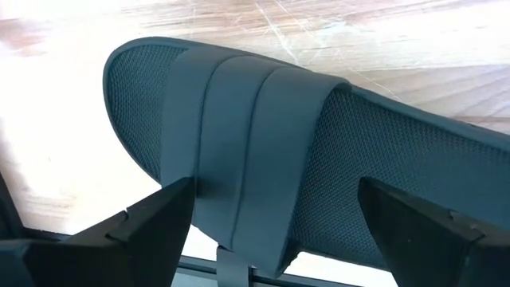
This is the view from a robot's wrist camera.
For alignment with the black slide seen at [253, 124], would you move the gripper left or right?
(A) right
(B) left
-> B
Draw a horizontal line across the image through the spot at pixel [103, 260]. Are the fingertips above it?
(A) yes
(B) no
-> A
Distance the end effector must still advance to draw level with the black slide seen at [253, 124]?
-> 5 millimeters.
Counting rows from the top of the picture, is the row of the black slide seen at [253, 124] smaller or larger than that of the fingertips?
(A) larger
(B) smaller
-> B
